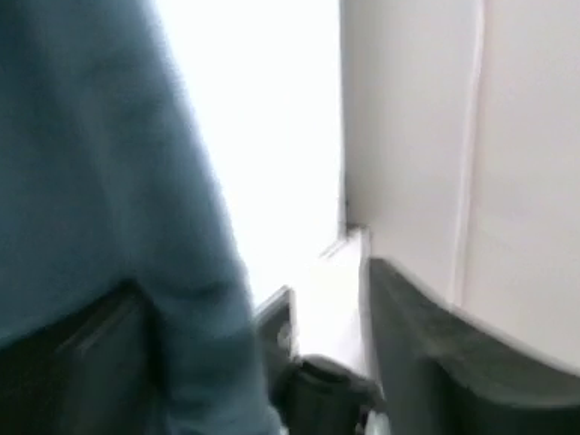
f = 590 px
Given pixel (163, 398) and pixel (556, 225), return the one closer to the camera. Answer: pixel (163, 398)
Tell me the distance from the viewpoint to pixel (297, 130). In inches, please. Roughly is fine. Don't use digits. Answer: twenty-four inches
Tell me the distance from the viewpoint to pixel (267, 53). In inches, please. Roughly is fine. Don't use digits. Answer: twenty-two inches
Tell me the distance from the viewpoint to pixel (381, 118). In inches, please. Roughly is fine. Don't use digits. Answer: twenty-nine inches
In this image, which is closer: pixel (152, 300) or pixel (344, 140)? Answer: pixel (152, 300)
